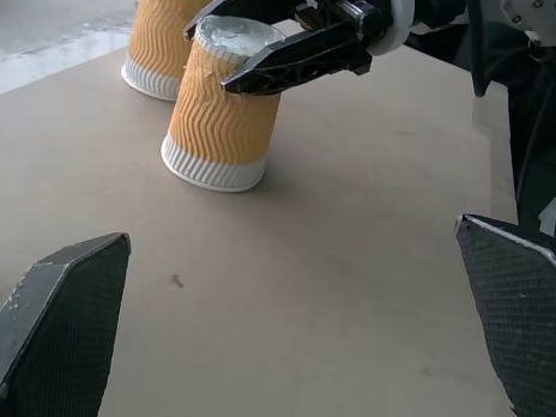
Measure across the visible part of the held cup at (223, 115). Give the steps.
Physical span ≈ 10.2 cm
Opposite edges: (205, 188), (247, 20)
Span in pixels = √((247 − 205)² + (188 − 20)²) = 173 px
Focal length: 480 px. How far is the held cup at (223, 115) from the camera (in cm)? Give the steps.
Depth = focal length × physical span ÷ span in pixels = 480 × 10.2 ÷ 173 = 28.3 cm
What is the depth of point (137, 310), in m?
0.20
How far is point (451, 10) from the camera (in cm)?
28.0
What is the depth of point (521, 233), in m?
0.08
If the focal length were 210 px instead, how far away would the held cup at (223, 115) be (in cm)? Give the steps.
Depth = focal length × physical span ÷ span in pixels = 210 × 10.2 ÷ 173 = 12.4 cm
